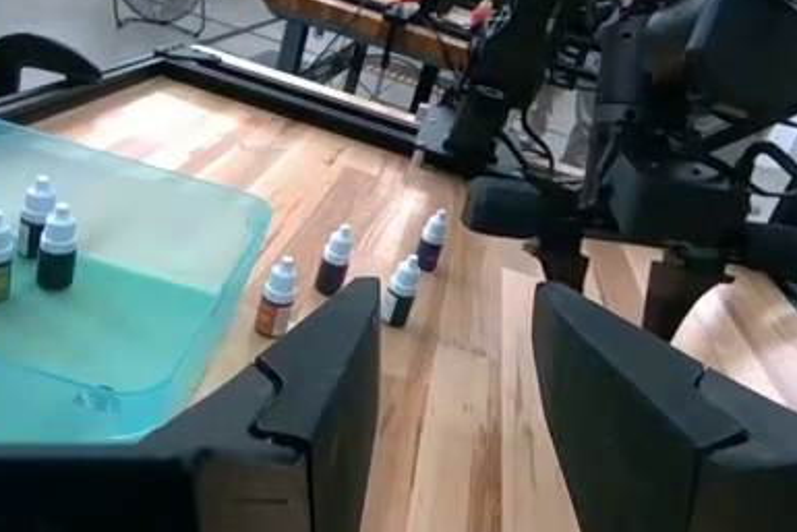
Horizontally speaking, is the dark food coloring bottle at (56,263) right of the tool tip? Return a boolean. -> false
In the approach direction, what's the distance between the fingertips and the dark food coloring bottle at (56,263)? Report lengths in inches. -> That'd be 9.0 inches.
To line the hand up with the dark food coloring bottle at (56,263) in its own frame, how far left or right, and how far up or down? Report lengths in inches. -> It's 7.9 inches to the left and 3.9 inches down.
